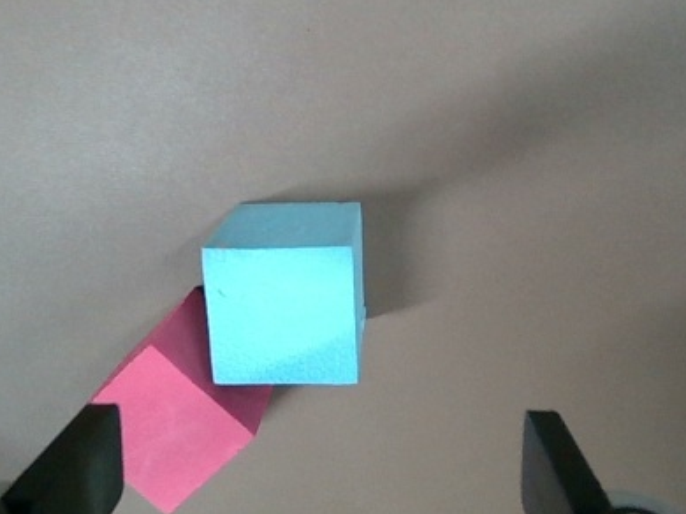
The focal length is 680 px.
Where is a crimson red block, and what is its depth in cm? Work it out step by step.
Position in the image: (176, 426)
Edge pixels: (134, 354), (230, 459)
Size in pixels = √((230 - 134)² + (459 - 354)²) = 142 px
True size ≈ 6.1 cm
Depth = focal length × true size / size in pixels = 680 × 6.1 / 142 = 29.2 cm
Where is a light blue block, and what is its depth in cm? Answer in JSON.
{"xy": [287, 317], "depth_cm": 26.8}
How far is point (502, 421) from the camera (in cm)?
34.3
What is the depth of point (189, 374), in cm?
28.3
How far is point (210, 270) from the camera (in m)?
0.265
